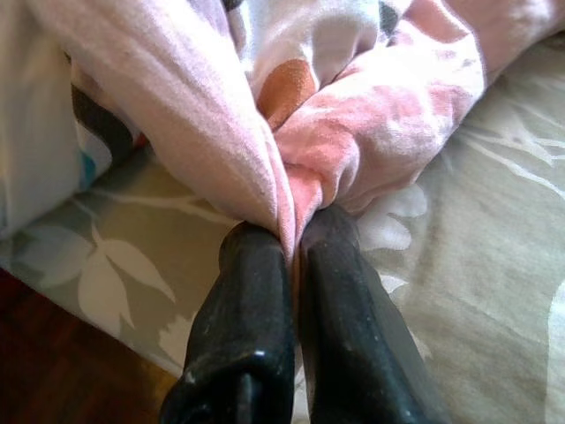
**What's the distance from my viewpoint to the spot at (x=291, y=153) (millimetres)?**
86 mm

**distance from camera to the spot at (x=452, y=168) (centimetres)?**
13.9 cm

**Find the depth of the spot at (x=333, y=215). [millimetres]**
86 mm

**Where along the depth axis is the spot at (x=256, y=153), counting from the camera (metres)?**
0.072 m

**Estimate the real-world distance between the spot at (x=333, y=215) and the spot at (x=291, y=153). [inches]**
0.7 in

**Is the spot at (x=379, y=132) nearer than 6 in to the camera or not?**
yes

